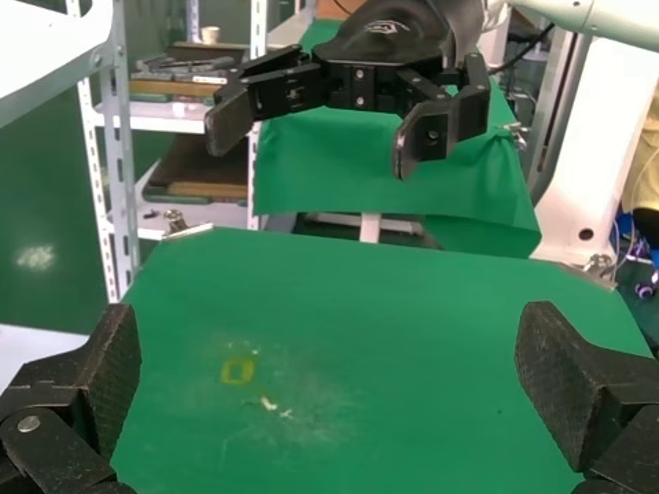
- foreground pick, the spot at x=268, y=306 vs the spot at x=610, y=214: spot at x=268, y=306
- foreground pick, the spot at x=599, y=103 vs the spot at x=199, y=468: spot at x=199, y=468
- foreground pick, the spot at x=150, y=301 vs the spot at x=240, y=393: spot at x=240, y=393
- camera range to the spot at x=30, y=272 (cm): 201.8
